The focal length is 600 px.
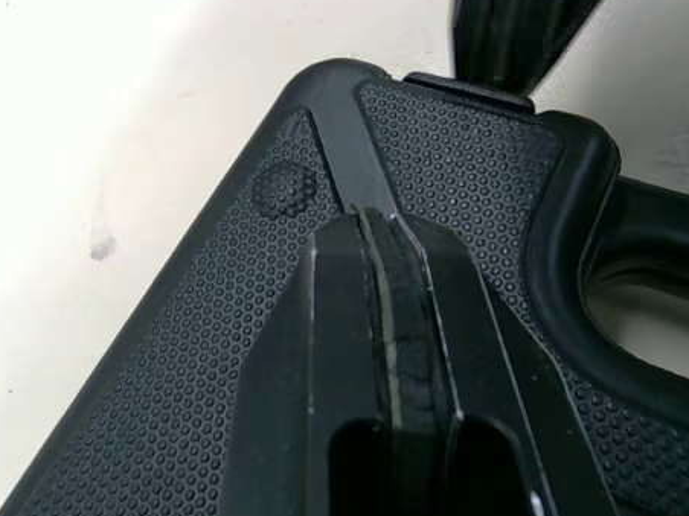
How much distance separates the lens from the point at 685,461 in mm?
82

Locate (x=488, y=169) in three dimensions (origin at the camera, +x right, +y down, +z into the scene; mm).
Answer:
(24, -15, 101)

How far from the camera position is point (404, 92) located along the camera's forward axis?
11.3cm

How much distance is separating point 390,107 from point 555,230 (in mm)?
38

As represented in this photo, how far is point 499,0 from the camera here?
0.357ft

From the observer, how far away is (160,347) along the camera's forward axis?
105 mm

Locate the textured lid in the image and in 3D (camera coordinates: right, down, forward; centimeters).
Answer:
(166,460), at (-2.8, 3.2, 9.4)

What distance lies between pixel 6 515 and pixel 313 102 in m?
0.090

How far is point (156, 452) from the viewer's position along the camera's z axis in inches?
3.76

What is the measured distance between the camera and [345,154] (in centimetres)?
11.2

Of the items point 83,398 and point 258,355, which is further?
point 83,398

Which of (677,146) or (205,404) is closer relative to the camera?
(205,404)

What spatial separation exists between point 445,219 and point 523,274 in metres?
0.015

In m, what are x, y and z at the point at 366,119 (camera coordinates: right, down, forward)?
(0.004, -0.026, 0.113)

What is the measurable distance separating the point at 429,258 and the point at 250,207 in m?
0.048

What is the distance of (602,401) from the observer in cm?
8.8

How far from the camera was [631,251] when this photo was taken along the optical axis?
0.353ft

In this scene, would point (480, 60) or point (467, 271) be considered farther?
point (480, 60)
